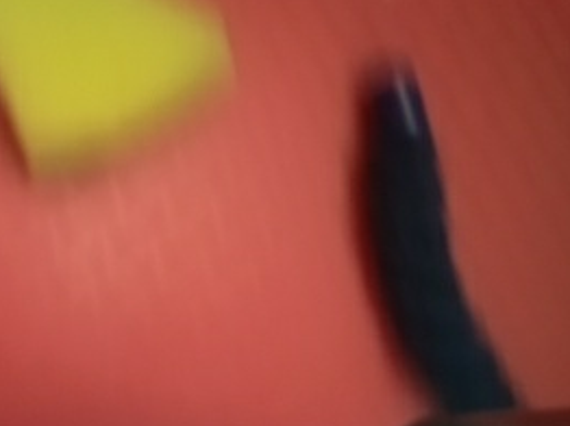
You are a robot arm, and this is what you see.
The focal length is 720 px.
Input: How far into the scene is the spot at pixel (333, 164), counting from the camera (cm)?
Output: 17.6 centimeters
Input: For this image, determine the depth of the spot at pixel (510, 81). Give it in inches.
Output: 7.6 inches
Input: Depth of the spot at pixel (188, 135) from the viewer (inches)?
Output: 6.5 inches
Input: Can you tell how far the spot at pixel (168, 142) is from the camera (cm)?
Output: 16.2 centimeters
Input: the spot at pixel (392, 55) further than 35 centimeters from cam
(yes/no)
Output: no
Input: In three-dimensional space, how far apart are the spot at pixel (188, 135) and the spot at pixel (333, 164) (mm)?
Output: 35 millimeters
